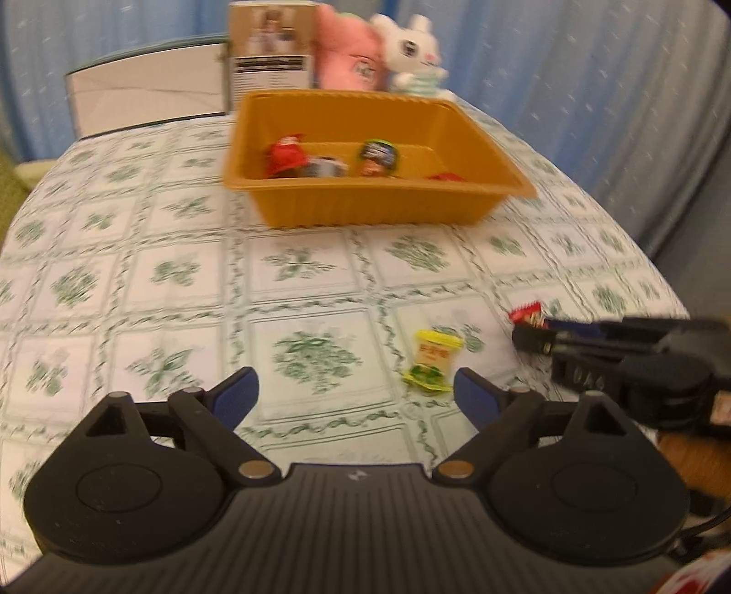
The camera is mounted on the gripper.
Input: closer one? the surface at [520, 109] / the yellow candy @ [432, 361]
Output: the yellow candy @ [432, 361]
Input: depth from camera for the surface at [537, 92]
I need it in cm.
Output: 69.9 cm
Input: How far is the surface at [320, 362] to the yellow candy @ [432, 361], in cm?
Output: 6.9 cm
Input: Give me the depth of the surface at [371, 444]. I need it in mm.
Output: 174 mm
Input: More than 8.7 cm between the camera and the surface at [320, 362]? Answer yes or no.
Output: yes
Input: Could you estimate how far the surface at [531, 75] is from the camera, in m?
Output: 0.672 m
